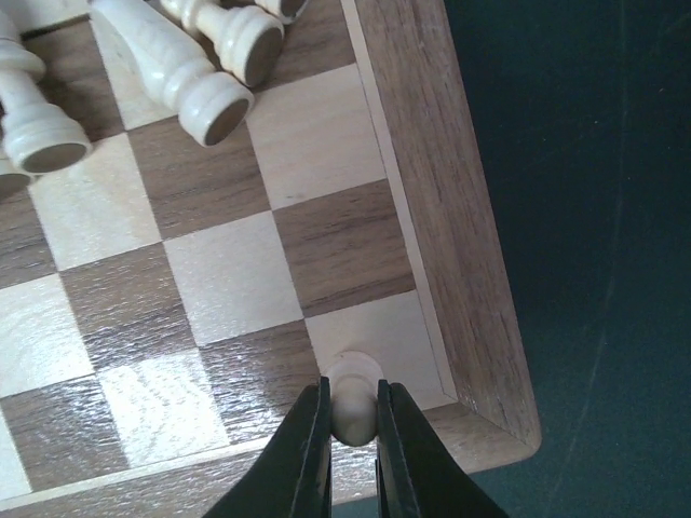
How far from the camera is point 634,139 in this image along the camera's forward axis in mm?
127

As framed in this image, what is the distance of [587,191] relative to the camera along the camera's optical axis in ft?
0.425

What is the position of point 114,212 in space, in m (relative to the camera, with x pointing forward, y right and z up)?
(0.111, -0.060, 0.013)

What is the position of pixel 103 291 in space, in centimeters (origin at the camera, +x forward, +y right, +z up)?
(11.4, -6.5, -0.9)

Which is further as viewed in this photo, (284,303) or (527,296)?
(527,296)

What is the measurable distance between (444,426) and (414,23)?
10.4cm

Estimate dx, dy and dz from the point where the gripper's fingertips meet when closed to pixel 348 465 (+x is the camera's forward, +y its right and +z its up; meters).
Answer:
(0.022, -0.001, -0.024)

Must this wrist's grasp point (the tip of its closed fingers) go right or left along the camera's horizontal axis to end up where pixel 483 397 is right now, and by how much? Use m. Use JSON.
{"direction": "right", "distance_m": 0.035}

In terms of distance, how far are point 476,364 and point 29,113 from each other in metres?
0.125

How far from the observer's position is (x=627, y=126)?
12.7 centimetres

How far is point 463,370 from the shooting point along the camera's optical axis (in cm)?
11.3

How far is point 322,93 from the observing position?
105 mm

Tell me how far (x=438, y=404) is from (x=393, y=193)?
0.058m

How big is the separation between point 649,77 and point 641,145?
0.020 m

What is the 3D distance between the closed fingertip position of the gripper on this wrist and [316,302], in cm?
2.9

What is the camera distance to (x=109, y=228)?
11.1cm

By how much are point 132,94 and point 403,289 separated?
0.281 feet

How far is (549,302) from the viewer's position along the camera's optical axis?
13.4cm

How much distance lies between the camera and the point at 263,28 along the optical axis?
0.294 feet

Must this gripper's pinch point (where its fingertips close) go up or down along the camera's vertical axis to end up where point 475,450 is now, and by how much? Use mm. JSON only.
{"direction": "down", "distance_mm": 19}

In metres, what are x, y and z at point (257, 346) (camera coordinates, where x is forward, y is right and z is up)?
(0.114, -0.023, -0.023)

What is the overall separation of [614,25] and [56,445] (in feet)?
0.670

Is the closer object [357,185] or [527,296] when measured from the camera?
[357,185]

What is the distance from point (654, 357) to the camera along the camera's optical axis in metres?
0.135

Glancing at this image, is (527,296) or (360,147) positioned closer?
(360,147)
